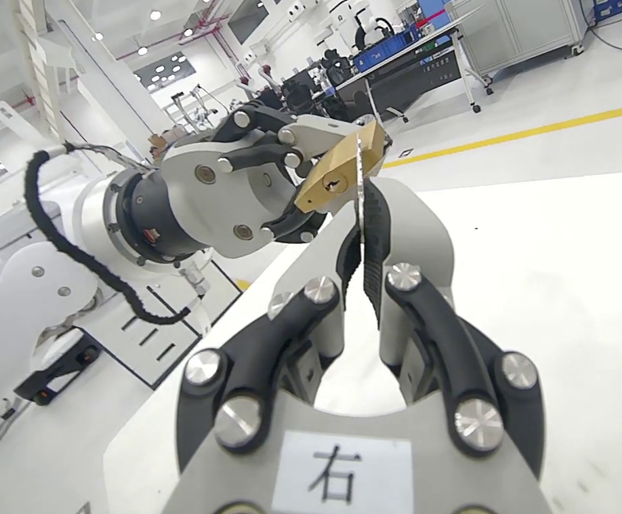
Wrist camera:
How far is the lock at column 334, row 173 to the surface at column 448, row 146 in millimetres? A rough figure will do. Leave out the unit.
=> 2381
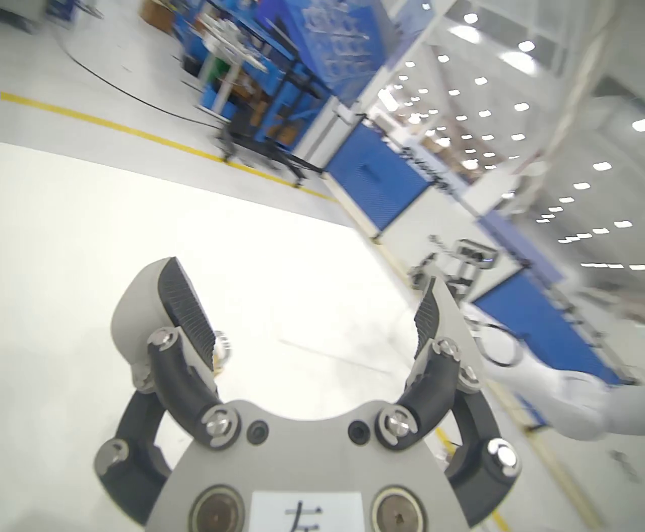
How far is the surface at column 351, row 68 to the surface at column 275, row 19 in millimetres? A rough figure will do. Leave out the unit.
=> 849
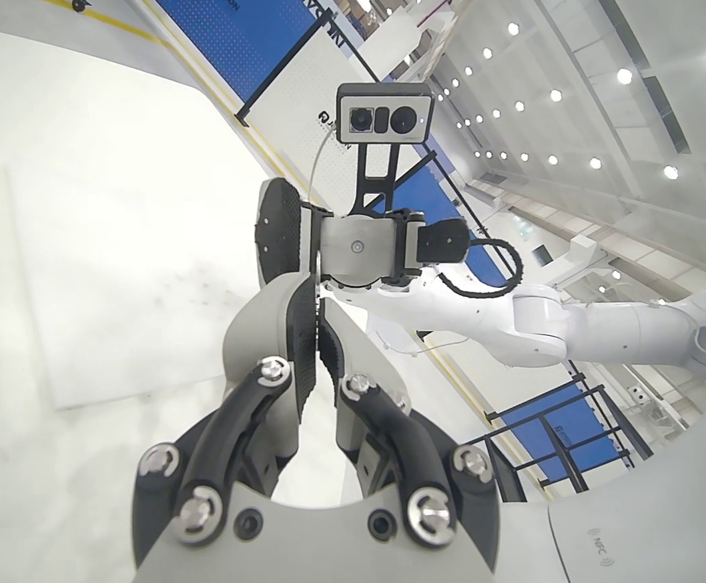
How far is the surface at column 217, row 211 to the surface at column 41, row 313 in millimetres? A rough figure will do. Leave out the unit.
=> 275
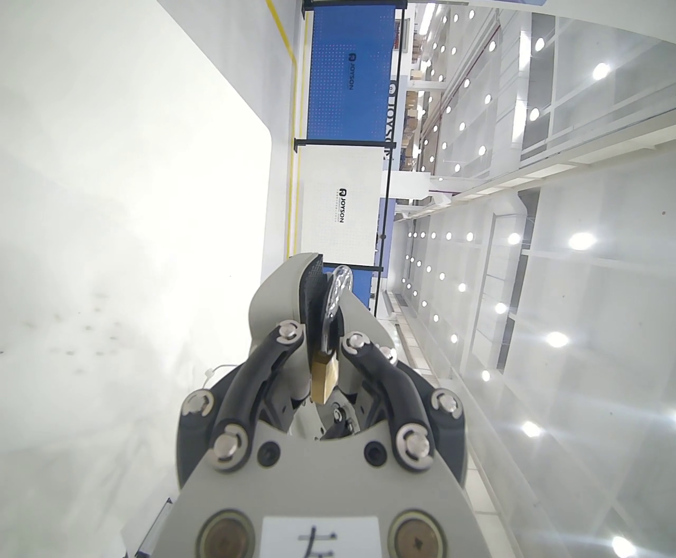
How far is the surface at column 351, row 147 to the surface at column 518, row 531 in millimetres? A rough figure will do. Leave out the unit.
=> 9020
